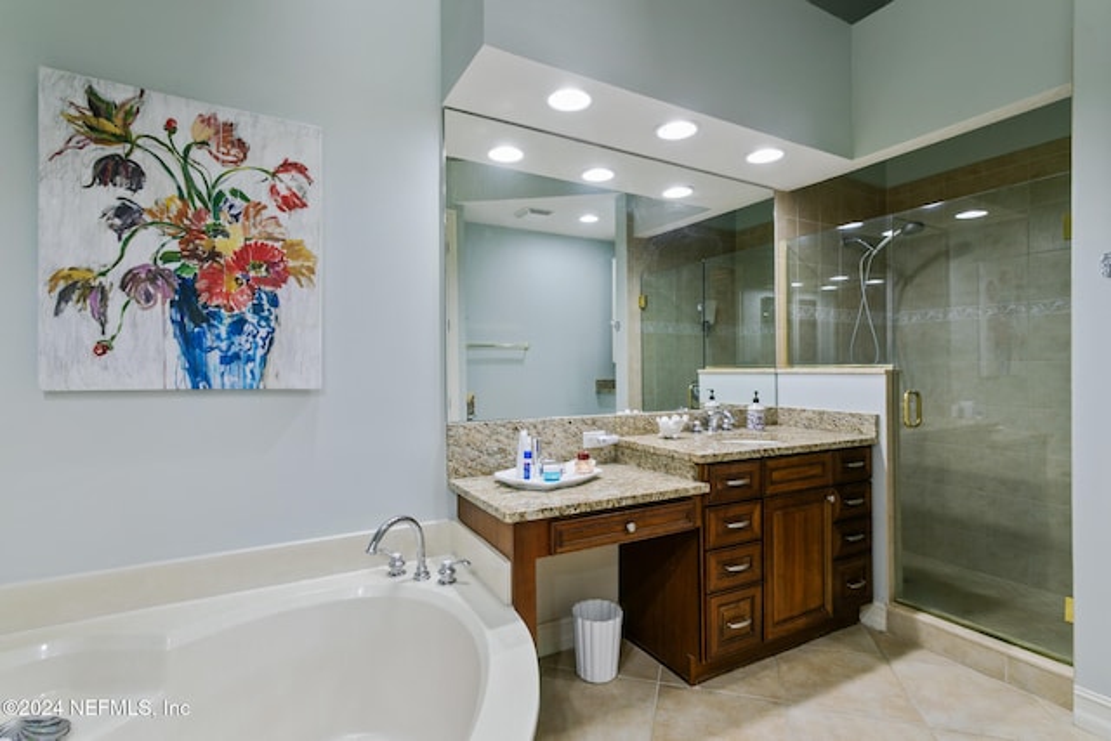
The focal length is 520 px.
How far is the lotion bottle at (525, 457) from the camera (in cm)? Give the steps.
Edge pixels: (525, 428), (525, 480)
Actual size ≈ 20.5 cm
Apparent size = 480 - 428 = 52 px
Depth = focal length × actual size / apparent size = 520 × 20.5 / 52 = 205.0 cm
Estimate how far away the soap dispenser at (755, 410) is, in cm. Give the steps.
Edge pixels: (756, 390), (756, 431)
Actual size ≈ 22.2 cm
Apparent size = 431 - 390 = 41 px
Depth = focal length × actual size / apparent size = 520 × 22.2 / 41 = 281.6 cm
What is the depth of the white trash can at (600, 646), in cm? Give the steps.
Edge pixels: (597, 598), (597, 684)
Actual size ≈ 34.2 cm
Apparent size = 684 - 598 = 86 px
Depth = focal length × actual size / apparent size = 520 × 34.2 / 86 = 206.8 cm
